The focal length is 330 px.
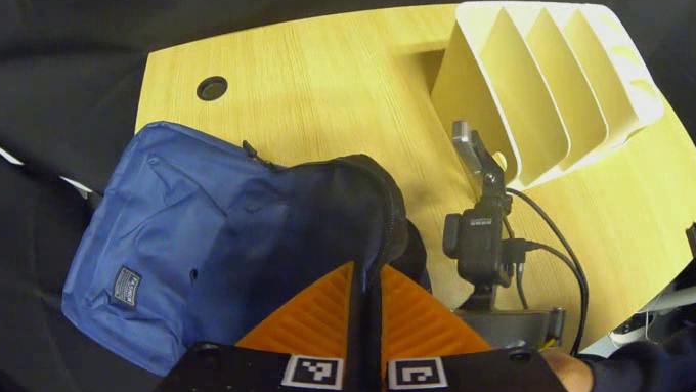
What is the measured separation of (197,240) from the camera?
0.332m

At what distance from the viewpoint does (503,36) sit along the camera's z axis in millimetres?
366

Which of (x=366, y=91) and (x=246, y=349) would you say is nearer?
(x=246, y=349)

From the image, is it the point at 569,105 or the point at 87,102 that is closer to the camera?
the point at 569,105

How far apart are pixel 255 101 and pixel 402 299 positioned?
487mm

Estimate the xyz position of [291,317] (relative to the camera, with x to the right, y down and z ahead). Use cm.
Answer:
(-1.9, 4.8, 10.5)

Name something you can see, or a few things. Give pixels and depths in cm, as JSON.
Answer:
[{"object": "wooden table", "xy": [319, 80], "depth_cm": 52.8}, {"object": "white bookshelf", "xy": [546, 91], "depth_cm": 32.8}, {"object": "blue schoolbag", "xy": [187, 254], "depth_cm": 32.5}]

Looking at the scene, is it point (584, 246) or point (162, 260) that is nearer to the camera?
point (162, 260)

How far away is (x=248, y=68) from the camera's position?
0.539m

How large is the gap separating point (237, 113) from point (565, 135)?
0.488m

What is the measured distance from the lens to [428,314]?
0.107 metres

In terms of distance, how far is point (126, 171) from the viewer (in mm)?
327

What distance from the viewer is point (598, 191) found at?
0.454 metres

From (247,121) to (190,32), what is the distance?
25.3 cm

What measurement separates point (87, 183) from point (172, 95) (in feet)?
1.481

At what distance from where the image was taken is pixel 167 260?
315mm

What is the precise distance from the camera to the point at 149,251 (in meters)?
0.312

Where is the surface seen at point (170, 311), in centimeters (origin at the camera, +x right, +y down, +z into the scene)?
(-19.0, 15.0, 30.0)
